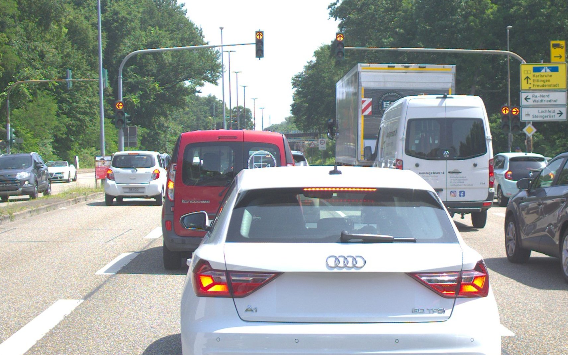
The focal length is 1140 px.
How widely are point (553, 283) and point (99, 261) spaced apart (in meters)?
6.07

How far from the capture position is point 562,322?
10.3 meters

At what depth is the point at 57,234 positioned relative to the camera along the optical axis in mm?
20359

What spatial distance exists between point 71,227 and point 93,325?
12.7 meters

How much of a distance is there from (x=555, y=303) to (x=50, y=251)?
8.33 m

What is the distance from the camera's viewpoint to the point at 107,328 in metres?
9.77

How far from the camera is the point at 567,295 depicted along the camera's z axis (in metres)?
12.3

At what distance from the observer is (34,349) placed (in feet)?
28.4

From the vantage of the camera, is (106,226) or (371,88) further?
(371,88)

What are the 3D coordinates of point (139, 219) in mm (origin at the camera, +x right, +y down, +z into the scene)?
(-3138, 902, 24751)

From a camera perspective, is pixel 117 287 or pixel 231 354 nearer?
pixel 231 354

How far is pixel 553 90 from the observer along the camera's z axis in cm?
4680

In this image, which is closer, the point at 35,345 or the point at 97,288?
the point at 35,345

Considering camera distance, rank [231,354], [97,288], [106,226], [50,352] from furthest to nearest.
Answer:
[106,226] > [97,288] > [50,352] > [231,354]

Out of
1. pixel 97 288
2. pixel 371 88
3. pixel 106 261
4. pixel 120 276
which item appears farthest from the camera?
pixel 371 88

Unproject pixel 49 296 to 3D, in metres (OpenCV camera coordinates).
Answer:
(-2.41, 1.22, 11.70)

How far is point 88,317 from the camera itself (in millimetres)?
10255

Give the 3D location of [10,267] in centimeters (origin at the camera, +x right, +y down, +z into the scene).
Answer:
(-351, 115, 1460)

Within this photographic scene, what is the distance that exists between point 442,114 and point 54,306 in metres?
12.5

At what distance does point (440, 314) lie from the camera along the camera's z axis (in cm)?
577

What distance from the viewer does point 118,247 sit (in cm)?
1764

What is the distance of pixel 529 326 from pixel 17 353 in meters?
4.43

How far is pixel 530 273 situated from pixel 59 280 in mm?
5850
